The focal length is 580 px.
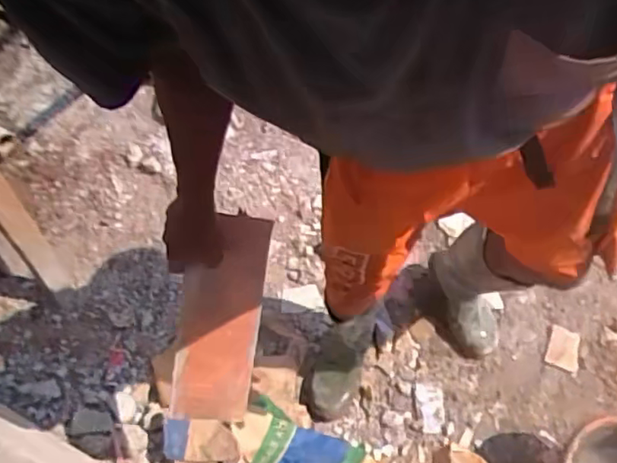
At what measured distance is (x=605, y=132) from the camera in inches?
25.25

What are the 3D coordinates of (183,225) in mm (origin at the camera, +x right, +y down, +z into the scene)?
(-152, -8, 710)

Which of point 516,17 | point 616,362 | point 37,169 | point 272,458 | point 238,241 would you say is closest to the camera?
point 516,17

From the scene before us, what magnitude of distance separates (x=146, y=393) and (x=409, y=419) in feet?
1.92

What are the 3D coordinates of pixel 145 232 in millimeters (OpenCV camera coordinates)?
(-410, 3, 1465)

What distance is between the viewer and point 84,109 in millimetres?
1524

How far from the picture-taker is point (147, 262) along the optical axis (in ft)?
4.76

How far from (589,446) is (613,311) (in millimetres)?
383

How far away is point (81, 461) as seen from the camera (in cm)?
120.1

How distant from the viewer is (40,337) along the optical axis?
1330 millimetres

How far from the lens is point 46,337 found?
4.370ft

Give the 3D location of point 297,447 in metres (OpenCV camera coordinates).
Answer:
(-0.023, 0.443, 1.194)

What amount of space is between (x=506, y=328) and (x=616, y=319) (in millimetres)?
255

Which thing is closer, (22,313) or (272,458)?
(272,458)

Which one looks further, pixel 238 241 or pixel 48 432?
pixel 48 432

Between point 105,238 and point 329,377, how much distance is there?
2.088 feet

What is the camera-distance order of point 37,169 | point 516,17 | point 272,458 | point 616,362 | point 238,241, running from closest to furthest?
point 516,17 → point 238,241 → point 272,458 → point 616,362 → point 37,169

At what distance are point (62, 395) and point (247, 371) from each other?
636 mm

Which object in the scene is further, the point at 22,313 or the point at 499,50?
the point at 22,313

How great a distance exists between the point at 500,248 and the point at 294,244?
0.55 metres

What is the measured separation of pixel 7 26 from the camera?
158.7 cm

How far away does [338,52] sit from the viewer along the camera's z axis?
0.30 m

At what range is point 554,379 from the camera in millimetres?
1291
